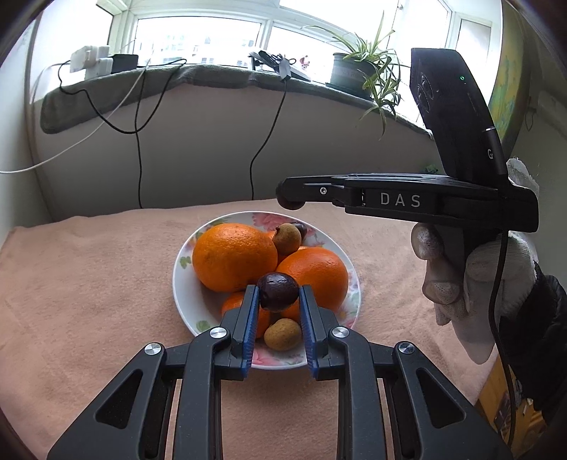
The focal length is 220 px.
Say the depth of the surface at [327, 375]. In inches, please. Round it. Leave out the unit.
3

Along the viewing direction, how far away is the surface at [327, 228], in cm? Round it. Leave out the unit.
32

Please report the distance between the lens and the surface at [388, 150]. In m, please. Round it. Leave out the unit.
0.56

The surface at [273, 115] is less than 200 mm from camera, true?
no

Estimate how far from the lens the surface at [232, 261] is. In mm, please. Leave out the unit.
155

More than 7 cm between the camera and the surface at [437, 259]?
yes

